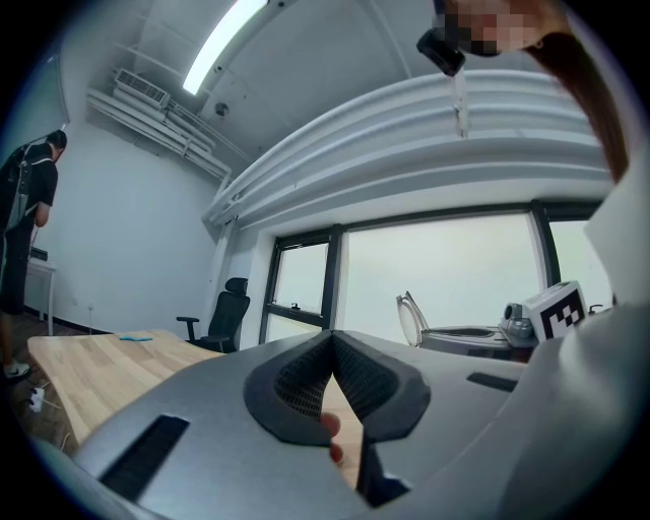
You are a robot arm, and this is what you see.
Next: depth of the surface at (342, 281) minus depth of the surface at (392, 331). approximately 298 mm
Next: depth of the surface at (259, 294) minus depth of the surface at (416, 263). approximately 603 mm
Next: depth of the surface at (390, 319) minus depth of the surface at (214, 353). approximately 481 mm
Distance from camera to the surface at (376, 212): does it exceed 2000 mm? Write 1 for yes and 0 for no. 0
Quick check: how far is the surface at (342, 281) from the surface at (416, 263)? approximately 626 mm
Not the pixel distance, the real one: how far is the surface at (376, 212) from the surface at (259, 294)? approximately 1496 mm
